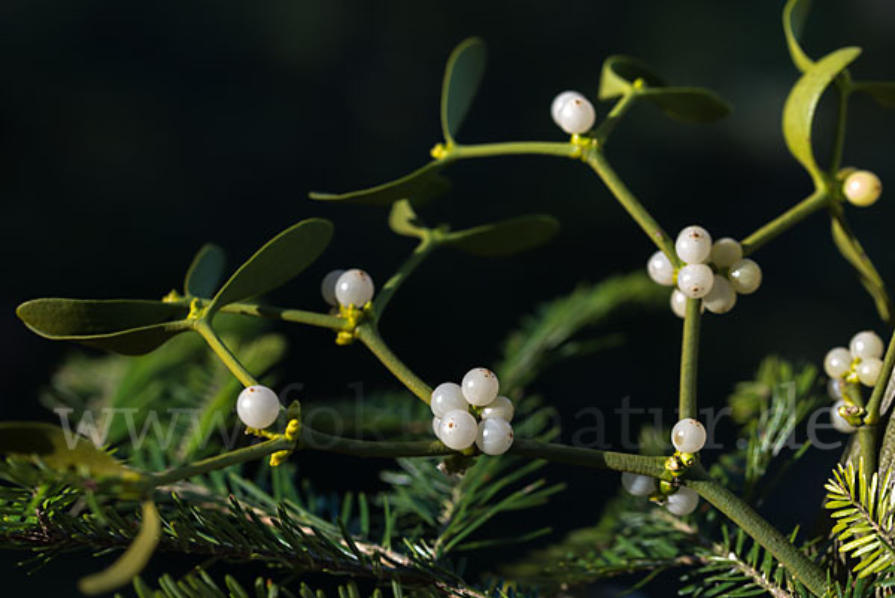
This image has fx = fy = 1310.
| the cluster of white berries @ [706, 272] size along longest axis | 0.9 inches |
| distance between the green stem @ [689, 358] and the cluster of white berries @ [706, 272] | 0.8 inches |
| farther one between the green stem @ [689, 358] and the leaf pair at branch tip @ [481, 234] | the leaf pair at branch tip |
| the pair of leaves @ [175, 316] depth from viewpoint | 10.3 inches |
